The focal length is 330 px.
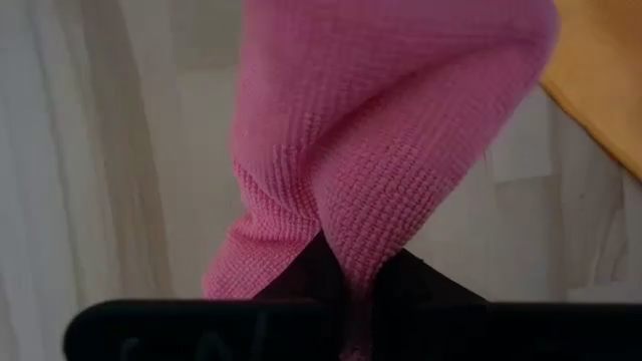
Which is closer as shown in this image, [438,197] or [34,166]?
[438,197]

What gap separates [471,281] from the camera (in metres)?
0.206

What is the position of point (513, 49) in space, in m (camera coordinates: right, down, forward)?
(0.044, -0.031, 0.075)

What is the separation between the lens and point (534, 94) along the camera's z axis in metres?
0.206

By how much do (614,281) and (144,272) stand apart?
301 millimetres

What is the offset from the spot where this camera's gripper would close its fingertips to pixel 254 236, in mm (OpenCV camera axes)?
(-34, -1, 2)

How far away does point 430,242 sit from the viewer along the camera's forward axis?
0.661ft

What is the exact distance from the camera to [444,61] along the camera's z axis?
7.5 centimetres

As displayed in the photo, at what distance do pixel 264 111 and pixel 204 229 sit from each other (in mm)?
119

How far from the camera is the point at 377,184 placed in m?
0.075

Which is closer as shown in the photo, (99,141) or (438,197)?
(438,197)

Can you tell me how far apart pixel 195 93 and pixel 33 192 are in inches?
4.00

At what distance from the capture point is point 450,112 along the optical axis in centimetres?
7.4

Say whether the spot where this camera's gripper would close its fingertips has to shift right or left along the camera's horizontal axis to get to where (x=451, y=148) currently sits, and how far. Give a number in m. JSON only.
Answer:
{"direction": "right", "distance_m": 0.019}

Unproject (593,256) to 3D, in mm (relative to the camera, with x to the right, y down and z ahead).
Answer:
(181, 49, 215)

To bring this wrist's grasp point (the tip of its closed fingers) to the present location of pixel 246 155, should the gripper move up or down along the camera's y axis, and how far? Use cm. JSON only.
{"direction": "up", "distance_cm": 2.7}

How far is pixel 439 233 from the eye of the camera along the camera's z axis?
0.663ft

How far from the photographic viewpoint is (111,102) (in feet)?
0.581

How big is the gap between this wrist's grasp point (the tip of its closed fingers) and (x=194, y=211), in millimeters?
112

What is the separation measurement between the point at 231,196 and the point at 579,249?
0.228 m

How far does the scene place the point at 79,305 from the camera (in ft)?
0.588

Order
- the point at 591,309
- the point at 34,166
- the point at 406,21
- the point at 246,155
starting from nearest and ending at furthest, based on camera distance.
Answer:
the point at 591,309 < the point at 406,21 < the point at 246,155 < the point at 34,166

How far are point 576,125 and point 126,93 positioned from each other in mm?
276

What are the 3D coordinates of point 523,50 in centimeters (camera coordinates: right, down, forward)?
(4.7, -3.1, 7.5)

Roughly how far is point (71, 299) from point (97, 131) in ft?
0.309

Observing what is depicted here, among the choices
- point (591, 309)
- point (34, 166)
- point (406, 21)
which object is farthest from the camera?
point (34, 166)

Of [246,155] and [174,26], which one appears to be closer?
[246,155]
